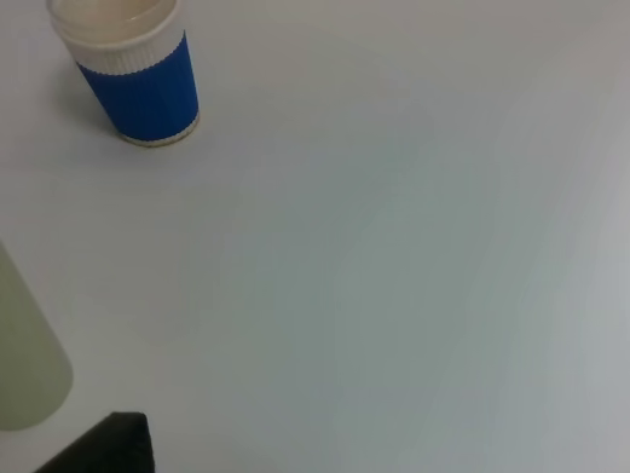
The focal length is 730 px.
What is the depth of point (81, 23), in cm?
40.8
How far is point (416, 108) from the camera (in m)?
0.507
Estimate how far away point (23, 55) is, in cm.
55.1
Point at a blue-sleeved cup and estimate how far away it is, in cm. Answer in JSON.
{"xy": [127, 45], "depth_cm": 41.1}
